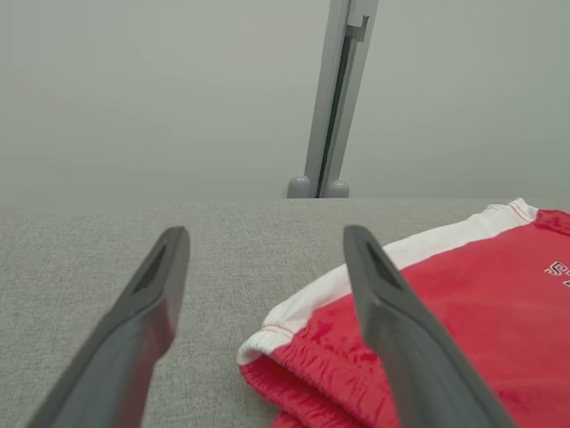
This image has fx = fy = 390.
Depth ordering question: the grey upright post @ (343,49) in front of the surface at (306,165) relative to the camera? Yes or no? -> yes
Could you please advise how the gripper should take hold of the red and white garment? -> Pinch a raised fold gently
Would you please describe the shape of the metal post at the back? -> It is long, straight and narrow.
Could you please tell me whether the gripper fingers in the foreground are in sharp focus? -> No, they are blurry
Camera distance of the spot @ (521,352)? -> approx. 199 mm
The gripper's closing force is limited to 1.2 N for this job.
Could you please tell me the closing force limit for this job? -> 1.2 N
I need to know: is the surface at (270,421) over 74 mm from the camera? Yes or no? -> yes
